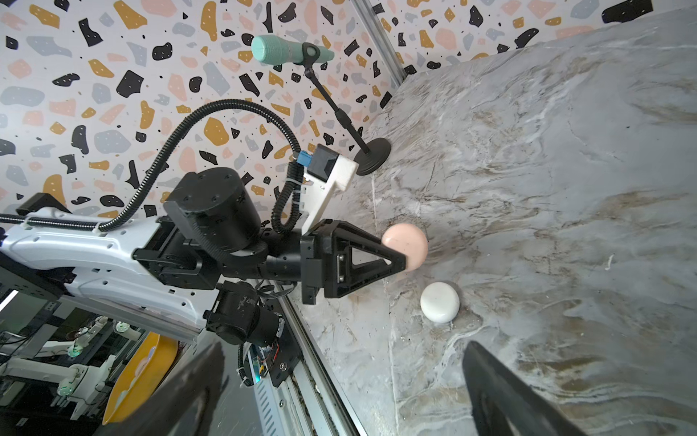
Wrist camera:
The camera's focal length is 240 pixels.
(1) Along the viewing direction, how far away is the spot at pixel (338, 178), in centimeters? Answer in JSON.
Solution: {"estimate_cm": 24.7}
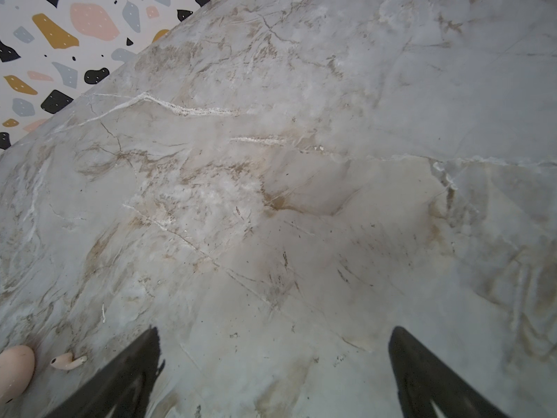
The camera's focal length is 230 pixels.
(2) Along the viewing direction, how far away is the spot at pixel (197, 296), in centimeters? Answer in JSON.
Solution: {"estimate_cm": 21.6}
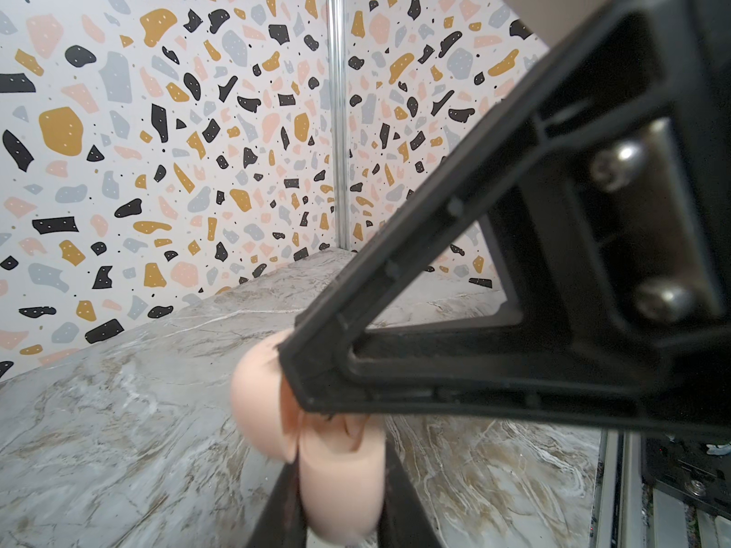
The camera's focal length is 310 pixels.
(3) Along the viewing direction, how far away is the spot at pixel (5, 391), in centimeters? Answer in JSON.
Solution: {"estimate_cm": 40.6}
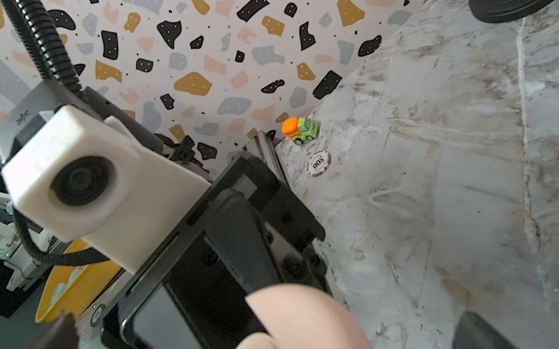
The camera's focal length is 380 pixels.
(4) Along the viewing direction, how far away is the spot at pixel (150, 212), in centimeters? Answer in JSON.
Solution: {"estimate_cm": 17.3}
